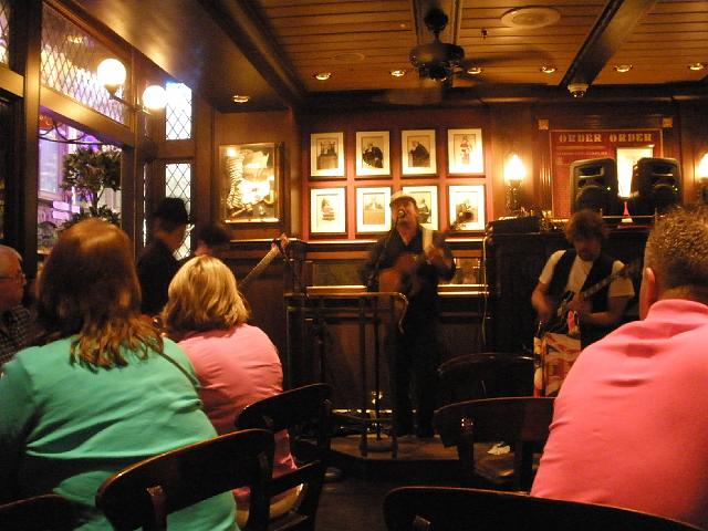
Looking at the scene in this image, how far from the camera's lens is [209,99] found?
5.90 metres

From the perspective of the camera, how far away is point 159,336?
5.17 feet

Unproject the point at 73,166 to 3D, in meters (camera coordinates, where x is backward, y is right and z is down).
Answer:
(-6.25, -2.77, -0.98)

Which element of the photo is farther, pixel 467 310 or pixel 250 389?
pixel 467 310

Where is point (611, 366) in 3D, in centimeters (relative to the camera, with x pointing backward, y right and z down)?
(-115, 47, 18)

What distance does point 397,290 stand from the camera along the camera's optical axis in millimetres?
4871

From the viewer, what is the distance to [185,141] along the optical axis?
21.6 feet

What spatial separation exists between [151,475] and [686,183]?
6.37 m

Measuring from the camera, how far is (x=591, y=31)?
193 inches

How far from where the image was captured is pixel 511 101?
20.6 feet

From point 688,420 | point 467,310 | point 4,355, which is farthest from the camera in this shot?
point 467,310

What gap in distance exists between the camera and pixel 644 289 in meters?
1.35

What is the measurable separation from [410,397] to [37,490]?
4.27 metres

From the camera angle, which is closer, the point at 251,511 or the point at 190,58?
the point at 251,511

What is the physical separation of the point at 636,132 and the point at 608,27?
196 centimetres

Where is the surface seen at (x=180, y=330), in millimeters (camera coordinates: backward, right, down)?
(-2260, -617, 231)

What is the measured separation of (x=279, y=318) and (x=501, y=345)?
2.29m

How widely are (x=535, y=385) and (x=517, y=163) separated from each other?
3014mm

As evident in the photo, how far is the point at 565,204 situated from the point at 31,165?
187 inches

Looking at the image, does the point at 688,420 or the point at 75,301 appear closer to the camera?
the point at 688,420

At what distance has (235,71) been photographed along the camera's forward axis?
514 centimetres

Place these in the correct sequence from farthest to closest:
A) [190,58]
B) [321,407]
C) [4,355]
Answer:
1. [190,58]
2. [4,355]
3. [321,407]

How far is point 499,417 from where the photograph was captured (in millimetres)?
1668
